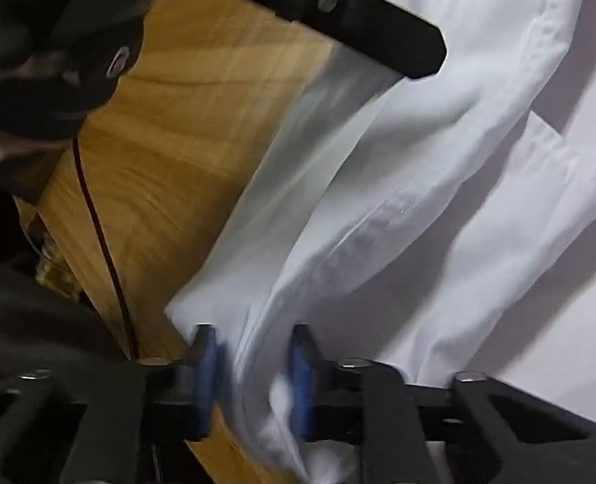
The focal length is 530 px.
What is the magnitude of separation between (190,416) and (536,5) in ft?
0.600

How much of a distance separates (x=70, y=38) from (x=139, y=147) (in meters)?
0.260

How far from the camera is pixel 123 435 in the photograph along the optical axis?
0.076m

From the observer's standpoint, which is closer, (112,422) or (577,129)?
(112,422)

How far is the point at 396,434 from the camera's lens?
0.266 feet

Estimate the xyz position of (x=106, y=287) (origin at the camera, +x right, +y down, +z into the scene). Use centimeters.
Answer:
(-14.9, 3.7, 40.1)

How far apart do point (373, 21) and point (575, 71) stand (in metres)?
0.078

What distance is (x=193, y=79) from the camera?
449mm

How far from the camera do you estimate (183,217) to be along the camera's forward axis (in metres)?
0.357

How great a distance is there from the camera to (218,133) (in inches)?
14.53

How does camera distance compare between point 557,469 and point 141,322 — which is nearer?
point 557,469

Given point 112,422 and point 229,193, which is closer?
point 112,422

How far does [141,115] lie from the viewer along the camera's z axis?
509mm

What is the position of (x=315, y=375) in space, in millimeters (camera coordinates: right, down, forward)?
(4, 27, 106)

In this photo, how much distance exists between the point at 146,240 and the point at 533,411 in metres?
0.335

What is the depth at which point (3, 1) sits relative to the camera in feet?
0.682

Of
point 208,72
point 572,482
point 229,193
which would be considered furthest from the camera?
point 208,72

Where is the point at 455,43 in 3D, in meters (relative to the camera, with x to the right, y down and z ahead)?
(0.067, -0.081, 0.206)

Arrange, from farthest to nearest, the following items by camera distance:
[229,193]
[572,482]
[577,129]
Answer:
[229,193]
[577,129]
[572,482]

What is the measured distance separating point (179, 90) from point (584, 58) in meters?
0.370

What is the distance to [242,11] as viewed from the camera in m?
0.439

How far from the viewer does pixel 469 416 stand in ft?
0.288
